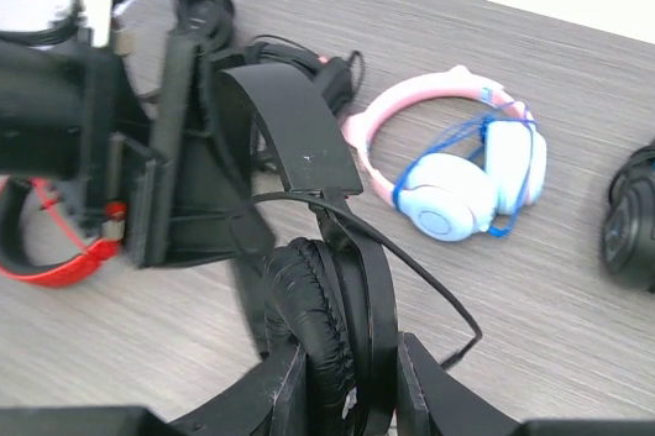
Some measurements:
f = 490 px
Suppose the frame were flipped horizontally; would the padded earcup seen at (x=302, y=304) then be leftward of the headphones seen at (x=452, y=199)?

No.

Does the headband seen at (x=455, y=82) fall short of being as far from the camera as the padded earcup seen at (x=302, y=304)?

No.

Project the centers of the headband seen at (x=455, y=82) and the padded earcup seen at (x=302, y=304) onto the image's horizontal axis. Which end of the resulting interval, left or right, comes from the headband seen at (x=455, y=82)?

Right.

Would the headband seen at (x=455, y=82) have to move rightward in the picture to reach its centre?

No.

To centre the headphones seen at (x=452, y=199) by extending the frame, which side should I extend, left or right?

Right.

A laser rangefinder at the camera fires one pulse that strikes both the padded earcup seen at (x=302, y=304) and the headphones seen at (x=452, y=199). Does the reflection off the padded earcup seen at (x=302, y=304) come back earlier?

Yes.

